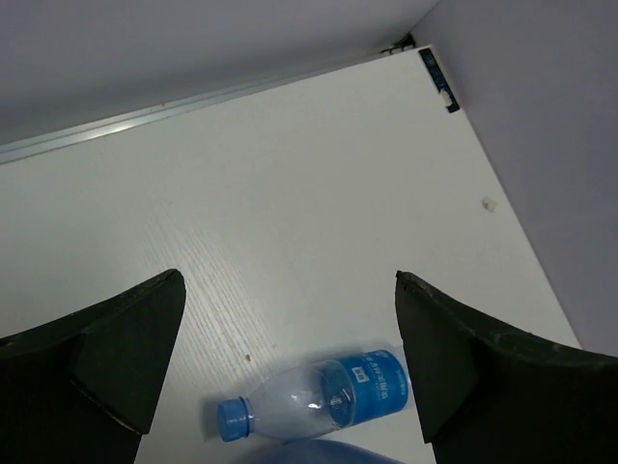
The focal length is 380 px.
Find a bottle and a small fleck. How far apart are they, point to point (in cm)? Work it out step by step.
Bottle: pixel (314, 400), depth: about 37.4 cm
Small fleck: pixel (490, 205), depth: about 58.3 cm
Gap across the image: about 34.9 cm
Depth gap = 58.3 - 37.4 = 20.9 cm
Straight-line distance = sqrt(gap across the image^2 + depth gap^2) = sqrt(34.9^2 + 20.9^2) = 40.7 cm
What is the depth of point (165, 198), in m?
0.366
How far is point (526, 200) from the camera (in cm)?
58.8
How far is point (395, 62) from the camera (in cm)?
55.3
